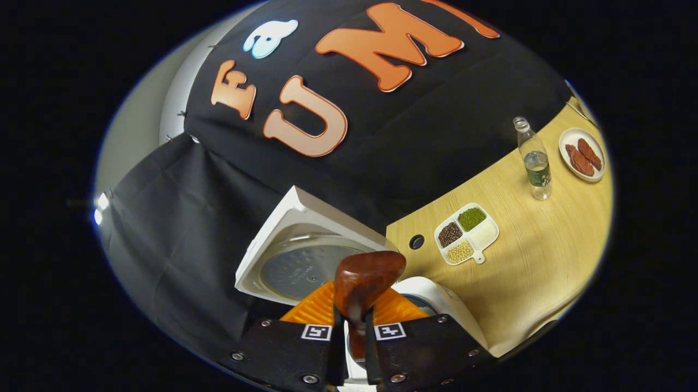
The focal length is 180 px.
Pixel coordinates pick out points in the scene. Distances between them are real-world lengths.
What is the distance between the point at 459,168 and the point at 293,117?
0.610 metres

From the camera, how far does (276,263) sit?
205 millimetres

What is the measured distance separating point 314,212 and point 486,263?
388mm

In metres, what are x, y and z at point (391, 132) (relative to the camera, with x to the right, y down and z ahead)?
(0.125, -0.237, 0.496)

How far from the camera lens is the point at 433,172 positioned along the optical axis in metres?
0.564

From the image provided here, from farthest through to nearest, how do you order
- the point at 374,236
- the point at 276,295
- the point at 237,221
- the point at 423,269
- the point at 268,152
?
1. the point at 237,221
2. the point at 268,152
3. the point at 423,269
4. the point at 276,295
5. the point at 374,236

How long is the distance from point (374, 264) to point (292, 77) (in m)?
0.607

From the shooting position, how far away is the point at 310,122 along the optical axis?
0.524 m

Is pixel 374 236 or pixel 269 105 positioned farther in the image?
pixel 269 105

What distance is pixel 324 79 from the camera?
0.399m

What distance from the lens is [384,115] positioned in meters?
0.460

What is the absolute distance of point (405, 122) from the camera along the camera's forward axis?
45.8 centimetres

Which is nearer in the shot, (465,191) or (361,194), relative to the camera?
(465,191)

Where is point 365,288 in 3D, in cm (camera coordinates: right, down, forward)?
(0.7, 4.9, 7.4)

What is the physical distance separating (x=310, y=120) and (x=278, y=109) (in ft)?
0.425

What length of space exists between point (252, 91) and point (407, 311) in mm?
747

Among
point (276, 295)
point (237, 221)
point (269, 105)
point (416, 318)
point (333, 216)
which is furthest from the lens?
point (237, 221)

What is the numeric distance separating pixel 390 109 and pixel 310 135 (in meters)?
0.290

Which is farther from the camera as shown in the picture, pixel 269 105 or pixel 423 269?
pixel 269 105

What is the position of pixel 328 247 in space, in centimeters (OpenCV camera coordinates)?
(-2.6, 6.5, 19.6)

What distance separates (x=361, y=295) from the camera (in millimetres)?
77

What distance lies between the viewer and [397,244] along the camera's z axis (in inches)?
23.65

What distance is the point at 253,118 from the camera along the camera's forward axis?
53.0cm
